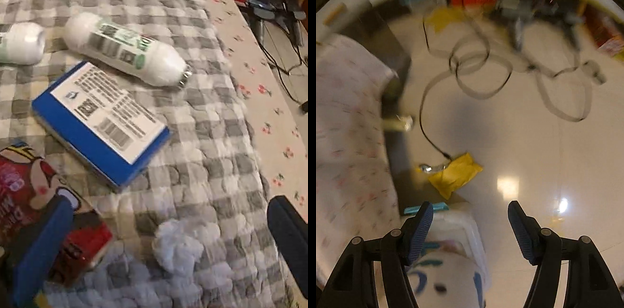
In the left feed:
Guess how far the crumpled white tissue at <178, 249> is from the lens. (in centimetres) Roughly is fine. Approximately 16 centimetres.
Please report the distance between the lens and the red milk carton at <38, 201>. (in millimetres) Close to 126 millimetres.
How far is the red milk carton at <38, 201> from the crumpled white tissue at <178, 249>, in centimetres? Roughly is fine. The distance is about 9 centimetres.
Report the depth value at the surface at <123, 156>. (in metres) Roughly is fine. Somewhere near 0.17 metres.
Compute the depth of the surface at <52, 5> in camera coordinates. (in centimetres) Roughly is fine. About 23 centimetres from the camera.
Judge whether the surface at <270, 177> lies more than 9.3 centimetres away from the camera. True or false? True
